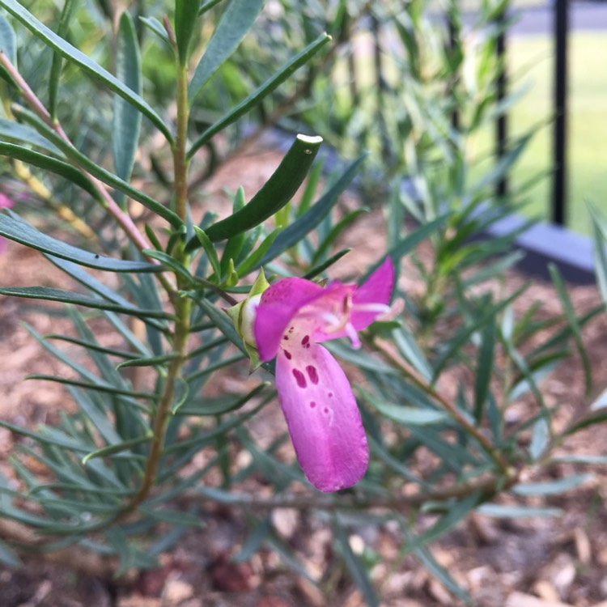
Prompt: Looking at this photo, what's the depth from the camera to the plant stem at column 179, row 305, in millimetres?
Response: 197

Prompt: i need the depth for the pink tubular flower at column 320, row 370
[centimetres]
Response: 16.5

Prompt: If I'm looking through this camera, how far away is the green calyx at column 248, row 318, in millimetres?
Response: 168

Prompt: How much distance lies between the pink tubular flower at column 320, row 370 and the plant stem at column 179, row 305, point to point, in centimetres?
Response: 4.2

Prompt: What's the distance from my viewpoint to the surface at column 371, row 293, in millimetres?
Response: 158

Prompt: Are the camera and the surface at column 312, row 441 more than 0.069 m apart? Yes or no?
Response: yes

